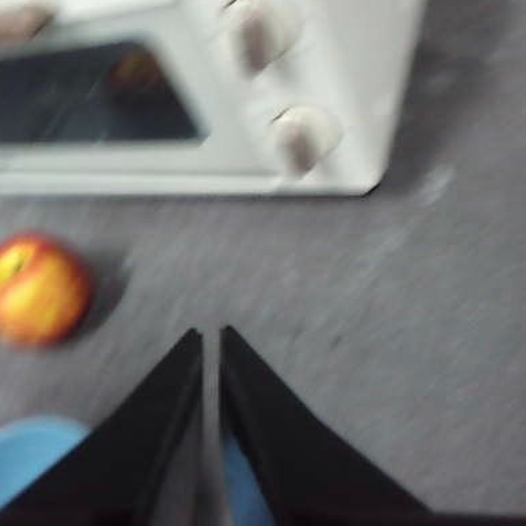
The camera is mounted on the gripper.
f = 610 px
### find the forward offset of the apple from the fingertips along the gripper's pointing direction
Round it.
9 inches

### To grab the apple, do I steer left or right?
left

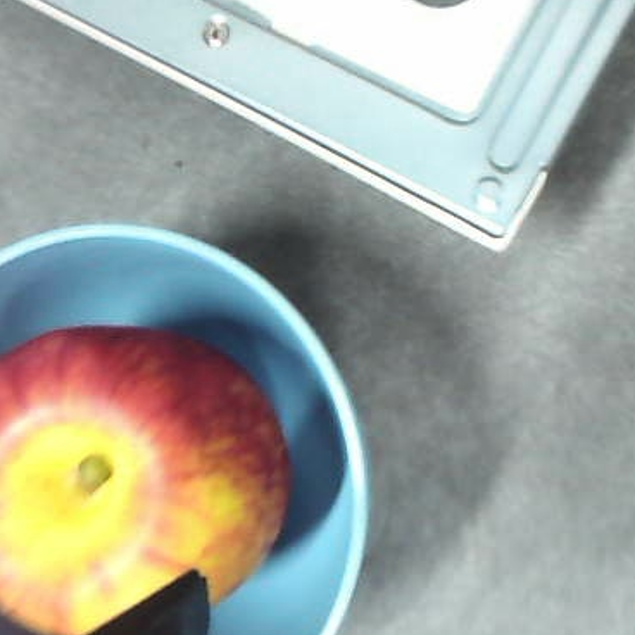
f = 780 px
### find the forward offset of the bowl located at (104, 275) from the fingertips along the gripper's pointing direction
Round it.
3 inches

### To grab the bowl, do I steer left or right?
left

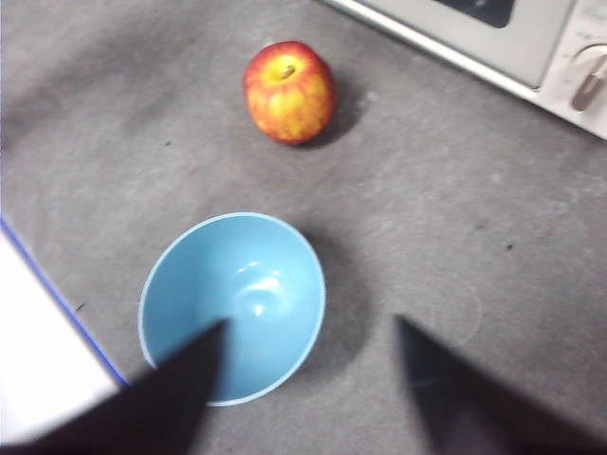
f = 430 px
### find the forward offset of the apple from the fingertips along the gripper's pointing direction
Round it.
9 inches

### To grab the bowl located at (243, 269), do I steer left or right?
left

